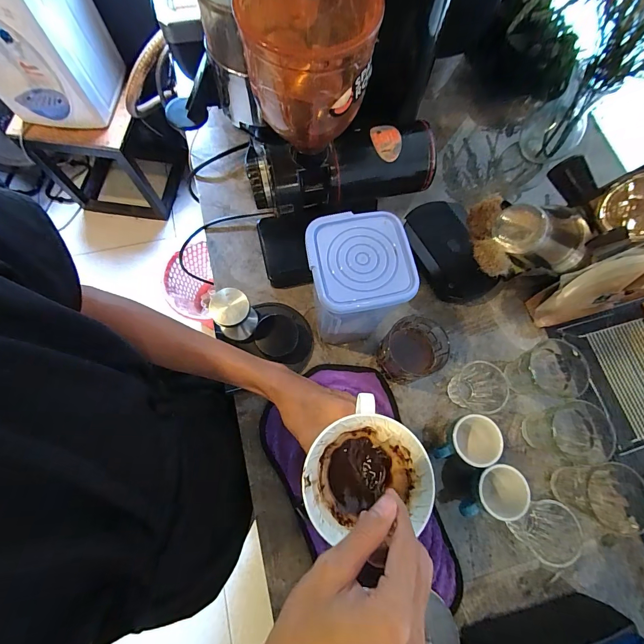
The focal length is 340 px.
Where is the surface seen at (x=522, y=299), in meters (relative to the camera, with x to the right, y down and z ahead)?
(0.332, -0.038, 0.554)

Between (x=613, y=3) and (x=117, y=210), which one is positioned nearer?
(x=613, y=3)

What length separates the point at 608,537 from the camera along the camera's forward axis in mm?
456

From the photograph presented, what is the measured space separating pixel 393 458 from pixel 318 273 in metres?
0.20

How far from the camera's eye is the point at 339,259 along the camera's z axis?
352 millimetres

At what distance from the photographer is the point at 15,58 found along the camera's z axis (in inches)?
37.01

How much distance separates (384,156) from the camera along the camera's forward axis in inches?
14.63

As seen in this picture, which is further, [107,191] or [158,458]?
[107,191]

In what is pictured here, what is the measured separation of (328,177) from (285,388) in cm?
24.6

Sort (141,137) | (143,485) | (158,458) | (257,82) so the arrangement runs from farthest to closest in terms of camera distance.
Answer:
(141,137) → (158,458) → (143,485) → (257,82)

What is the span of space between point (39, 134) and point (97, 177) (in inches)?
18.31

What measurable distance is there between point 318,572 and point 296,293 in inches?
15.30

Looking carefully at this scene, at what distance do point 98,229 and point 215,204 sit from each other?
1.31 metres

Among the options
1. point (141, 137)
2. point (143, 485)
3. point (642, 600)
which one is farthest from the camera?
point (141, 137)

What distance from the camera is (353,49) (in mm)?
219

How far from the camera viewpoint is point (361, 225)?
1.184 feet

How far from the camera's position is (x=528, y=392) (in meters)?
0.50

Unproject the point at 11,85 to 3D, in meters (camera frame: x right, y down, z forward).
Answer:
(-0.923, -0.704, 0.999)

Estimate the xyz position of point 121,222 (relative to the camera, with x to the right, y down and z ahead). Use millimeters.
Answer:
(-941, -467, 1575)

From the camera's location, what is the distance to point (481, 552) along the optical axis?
1.465 feet

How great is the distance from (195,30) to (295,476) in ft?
1.98

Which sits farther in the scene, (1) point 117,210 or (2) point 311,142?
(1) point 117,210

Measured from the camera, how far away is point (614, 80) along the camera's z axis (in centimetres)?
49.3
